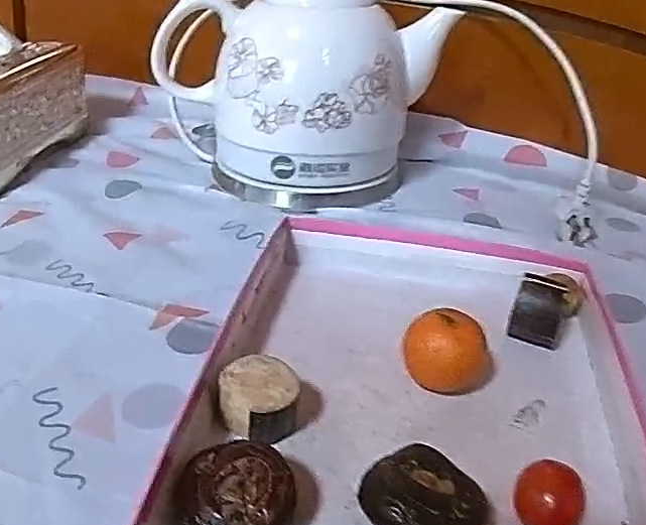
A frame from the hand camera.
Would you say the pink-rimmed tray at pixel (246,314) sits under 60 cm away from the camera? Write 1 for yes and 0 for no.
1
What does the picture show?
A white electric kettle with a floral pattern stands on a patterned tablecloth behind a shallow pink-edged box holding an orange fruit, a small red round item and several dark objects.
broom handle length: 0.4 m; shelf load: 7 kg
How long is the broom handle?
0.4 m
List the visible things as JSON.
["white kettle", "white power cord with plug", "pink-edged box", "orange fruit", "small red round item", "pale-topped round object", "dark carved round object", "dark rounded object", "small dark block-like object", "patterned tablecloth", "brown box-like object", "wooden furniture"]
